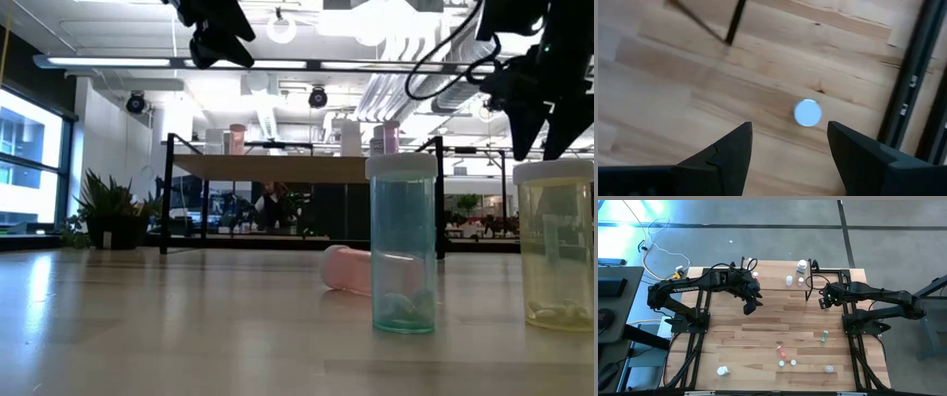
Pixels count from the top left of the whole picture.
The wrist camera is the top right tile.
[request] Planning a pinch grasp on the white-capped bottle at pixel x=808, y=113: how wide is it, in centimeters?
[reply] 3.0 centimetres
